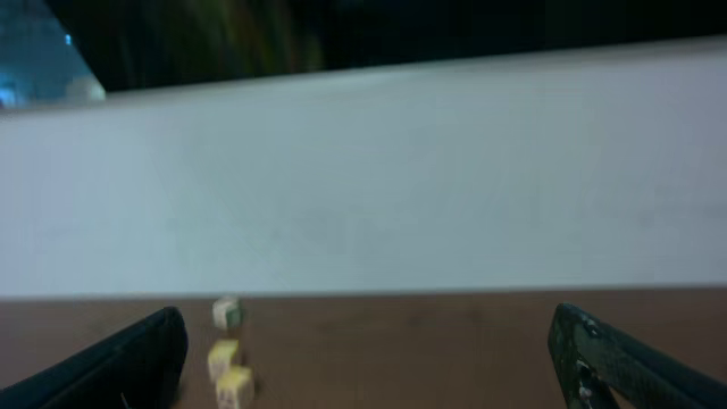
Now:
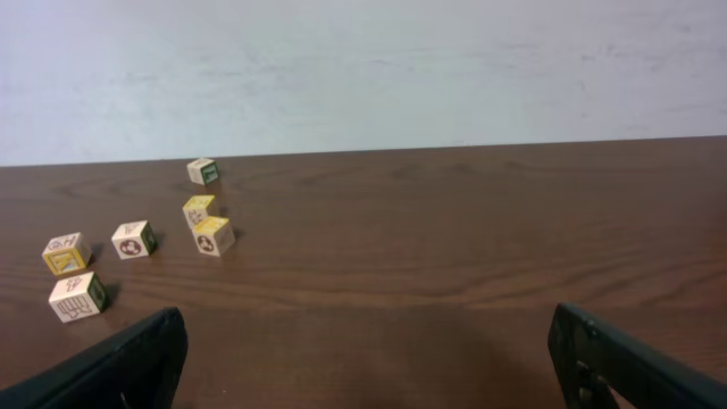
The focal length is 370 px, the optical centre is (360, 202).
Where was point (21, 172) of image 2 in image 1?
[56, 305]
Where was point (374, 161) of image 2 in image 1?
[389, 306]
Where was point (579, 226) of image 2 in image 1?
hidden
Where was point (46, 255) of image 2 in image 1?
hidden
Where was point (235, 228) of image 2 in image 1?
[256, 381]
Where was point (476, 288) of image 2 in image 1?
out of view
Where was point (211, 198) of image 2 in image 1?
[235, 345]
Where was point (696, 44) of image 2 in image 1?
[676, 207]
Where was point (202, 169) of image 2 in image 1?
[227, 313]
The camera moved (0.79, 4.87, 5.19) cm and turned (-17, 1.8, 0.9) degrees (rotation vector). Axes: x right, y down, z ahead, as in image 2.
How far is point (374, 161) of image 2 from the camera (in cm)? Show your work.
Same point in image 1: (389, 306)
Lens distortion: small
Without the rotation = (389, 306) rotated by (17, -1.8, -0.9) degrees = (377, 193)
Shift in y = 193 − 161 = 32 px
Pixels from centre = 193 − 202 = -9 px
Depth = (focal length × move down − pixels from centre × move ahead) ÷ shift = (370 × 4.87 − (-9) × 5.19) ÷ 32 = (1801.9 − (-46.71)) ÷ 32 = 1848.61 ÷ 32 = 57.8 cm
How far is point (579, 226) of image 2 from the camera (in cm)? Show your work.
Same point in image 1: hidden, so can't triangulate
Depth ≈ 40.4 cm
